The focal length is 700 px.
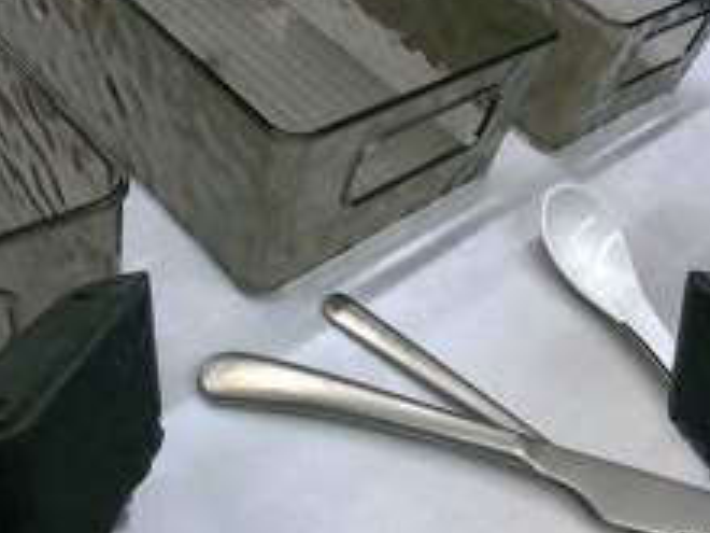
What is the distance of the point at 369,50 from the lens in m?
0.37

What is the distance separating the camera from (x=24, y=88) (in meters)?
0.20

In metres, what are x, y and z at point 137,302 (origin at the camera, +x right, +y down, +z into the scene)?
(-0.027, 0.004, 0.087)

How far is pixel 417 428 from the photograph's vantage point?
0.762 feet

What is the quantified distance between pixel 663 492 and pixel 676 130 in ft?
0.83

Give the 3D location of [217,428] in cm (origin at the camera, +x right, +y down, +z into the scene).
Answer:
(-4.3, 5.1, 22.2)

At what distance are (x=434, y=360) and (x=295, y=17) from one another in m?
0.23

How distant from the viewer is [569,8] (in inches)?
12.59

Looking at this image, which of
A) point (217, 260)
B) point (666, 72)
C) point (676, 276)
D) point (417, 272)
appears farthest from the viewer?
point (666, 72)

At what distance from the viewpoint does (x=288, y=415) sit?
0.758 ft

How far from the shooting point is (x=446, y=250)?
30.0 cm

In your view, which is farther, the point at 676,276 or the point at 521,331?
the point at 676,276

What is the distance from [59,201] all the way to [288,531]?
0.12 metres

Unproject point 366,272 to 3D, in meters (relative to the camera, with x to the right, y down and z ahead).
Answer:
(0.004, 0.003, 0.279)

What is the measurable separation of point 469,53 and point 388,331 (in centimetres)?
14.3

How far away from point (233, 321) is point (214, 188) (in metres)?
0.05

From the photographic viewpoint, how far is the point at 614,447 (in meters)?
0.25

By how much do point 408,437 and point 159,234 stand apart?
12.0 cm

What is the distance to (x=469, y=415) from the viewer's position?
0.805 ft

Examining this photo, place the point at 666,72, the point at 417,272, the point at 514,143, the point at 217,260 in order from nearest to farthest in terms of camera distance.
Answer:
the point at 217,260 < the point at 417,272 < the point at 514,143 < the point at 666,72

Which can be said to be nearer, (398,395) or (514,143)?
(398,395)

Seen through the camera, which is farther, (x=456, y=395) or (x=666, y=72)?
(x=666, y=72)

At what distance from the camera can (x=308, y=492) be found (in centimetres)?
21.5
